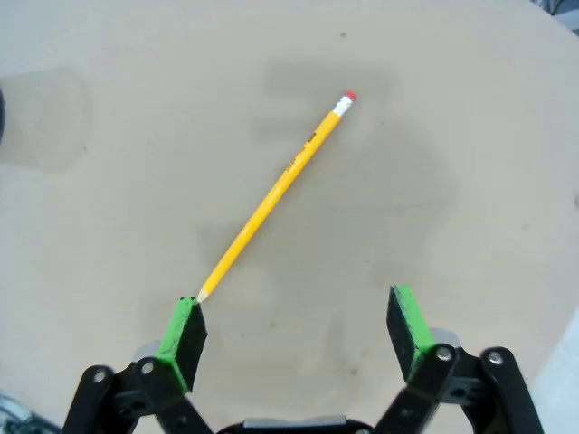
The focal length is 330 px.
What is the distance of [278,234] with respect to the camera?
0.713ft

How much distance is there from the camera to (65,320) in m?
0.248

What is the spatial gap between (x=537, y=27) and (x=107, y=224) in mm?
365

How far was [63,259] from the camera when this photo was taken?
0.752 feet

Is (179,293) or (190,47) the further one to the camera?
(179,293)

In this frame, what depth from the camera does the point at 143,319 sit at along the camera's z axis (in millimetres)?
241

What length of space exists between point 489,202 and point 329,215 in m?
0.119

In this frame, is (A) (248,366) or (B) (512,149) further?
(A) (248,366)

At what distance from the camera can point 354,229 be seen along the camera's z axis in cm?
21.5

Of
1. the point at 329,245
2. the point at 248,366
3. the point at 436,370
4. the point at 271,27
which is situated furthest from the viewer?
the point at 248,366

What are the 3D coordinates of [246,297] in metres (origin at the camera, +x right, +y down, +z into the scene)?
(-0.031, 0.054, 0.232)

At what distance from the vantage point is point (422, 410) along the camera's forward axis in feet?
0.227

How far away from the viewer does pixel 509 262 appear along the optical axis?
0.719 feet

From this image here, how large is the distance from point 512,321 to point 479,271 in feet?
0.243

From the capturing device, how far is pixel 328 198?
209 mm

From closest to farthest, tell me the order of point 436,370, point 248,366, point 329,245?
point 436,370, point 329,245, point 248,366

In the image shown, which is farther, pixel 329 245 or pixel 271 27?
pixel 329 245

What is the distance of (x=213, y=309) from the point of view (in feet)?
0.773

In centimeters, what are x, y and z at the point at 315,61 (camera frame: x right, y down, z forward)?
(1.6, -9.9, 18.5)

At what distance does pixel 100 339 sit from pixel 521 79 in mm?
407

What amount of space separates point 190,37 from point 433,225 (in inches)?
8.12

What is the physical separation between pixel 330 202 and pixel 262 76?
0.298 feet

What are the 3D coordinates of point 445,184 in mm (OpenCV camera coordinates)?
(105, -26, 204)
